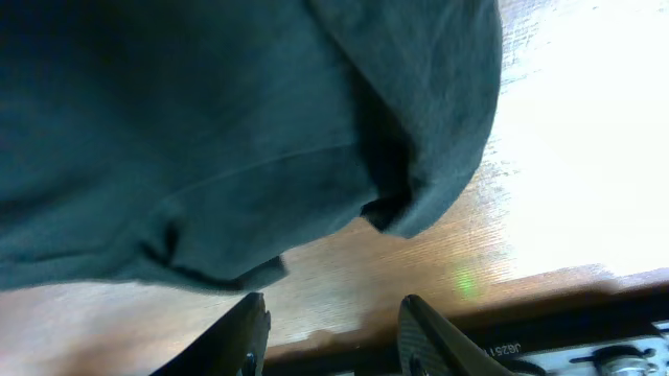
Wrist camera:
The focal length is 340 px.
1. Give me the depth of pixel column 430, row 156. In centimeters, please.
12.4 cm
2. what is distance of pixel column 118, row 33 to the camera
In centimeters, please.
14.3 cm
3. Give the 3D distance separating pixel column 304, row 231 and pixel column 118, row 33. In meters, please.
0.118 m
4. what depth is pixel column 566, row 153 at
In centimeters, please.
16.4 cm
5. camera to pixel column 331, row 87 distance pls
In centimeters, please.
14.4 cm
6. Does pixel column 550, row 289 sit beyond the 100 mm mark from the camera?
yep
